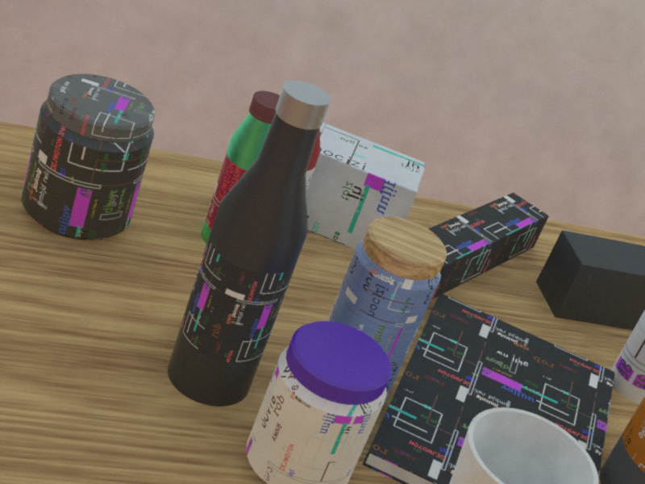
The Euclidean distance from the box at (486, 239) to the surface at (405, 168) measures 0.097 metres.
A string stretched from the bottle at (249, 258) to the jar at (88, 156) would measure 0.197 metres.
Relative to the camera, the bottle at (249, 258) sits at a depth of 0.747 metres.
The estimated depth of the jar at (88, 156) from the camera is 0.877 metres.
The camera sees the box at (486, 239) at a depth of 1.053 metres.
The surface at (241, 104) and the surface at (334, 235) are 0.407 metres apart.
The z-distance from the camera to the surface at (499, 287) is 1.069 metres.
